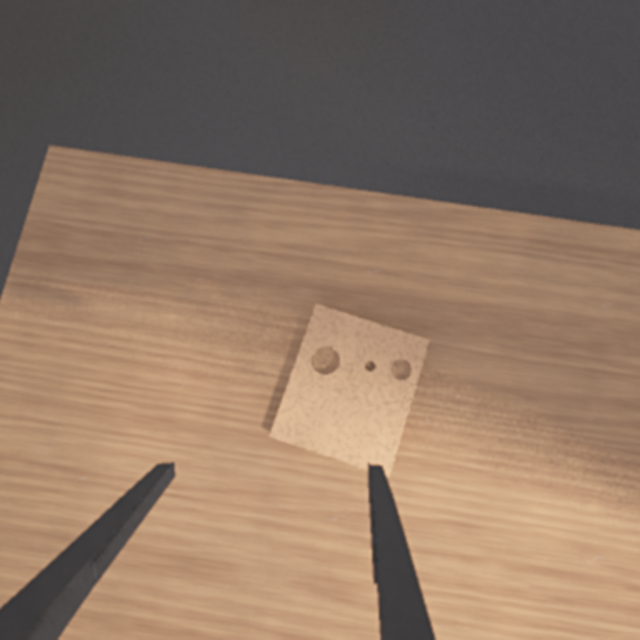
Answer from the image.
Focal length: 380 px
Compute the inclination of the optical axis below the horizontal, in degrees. 79
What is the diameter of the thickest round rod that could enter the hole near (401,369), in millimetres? 15
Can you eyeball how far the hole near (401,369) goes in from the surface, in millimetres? 6
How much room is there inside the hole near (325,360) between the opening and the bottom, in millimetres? 8
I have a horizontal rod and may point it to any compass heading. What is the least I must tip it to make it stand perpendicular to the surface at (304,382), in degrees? 90
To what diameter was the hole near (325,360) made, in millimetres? 20
